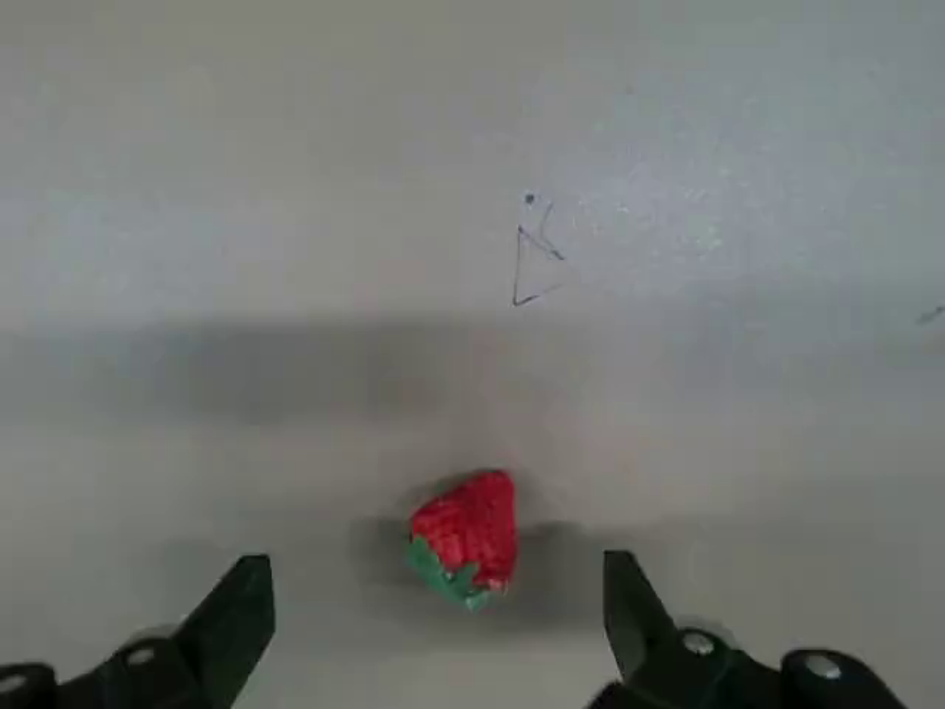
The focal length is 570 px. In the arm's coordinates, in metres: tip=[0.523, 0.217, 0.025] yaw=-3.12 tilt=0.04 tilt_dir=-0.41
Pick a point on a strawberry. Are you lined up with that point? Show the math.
Strawberry: at (465, 539)
Going straight down, the gripper lands at: (443, 557)
Gap right in the image ≈ 0.006 m
Gap up in the image ≈ 0.006 m
Image right, in the arm's axes = (cos(yaw), sin(yaw)) = (cos(-3.12), sin(-3.12)) = (-1.000, -0.022)
Image up, in the arm's axes = (-sin(yaw), cos(yaw)) = (0.022, -1.000)
Move = gap right × image right + gap up × image up = 0.006 × (-1.000, -0.022) + 0.006 × (0.022, -1.000) = (-0.006, -0.006) m
Target = tip + move = (0.523, 0.217) + (-0.006, -0.006) = (0.517, 0.211) m
Length of the move = √((-0.006)² + (-0.006)²) = 0.008 m
Lined up (within 0.02 m)? 0.008 < 0.02, so yes
